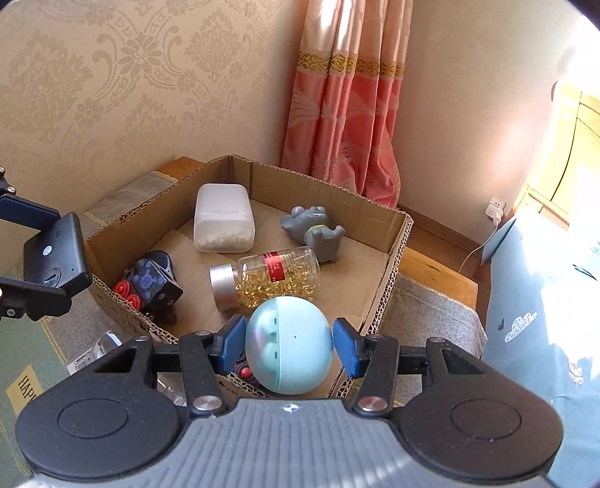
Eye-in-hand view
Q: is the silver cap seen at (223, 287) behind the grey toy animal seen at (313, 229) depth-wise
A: No
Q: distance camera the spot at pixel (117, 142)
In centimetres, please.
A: 36.2cm
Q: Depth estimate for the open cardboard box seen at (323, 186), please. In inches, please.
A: 12.7in
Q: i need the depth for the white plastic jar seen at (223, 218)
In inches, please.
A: 10.8in
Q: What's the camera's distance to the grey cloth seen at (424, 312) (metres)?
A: 0.291m
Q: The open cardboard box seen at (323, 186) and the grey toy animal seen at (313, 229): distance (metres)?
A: 0.070m
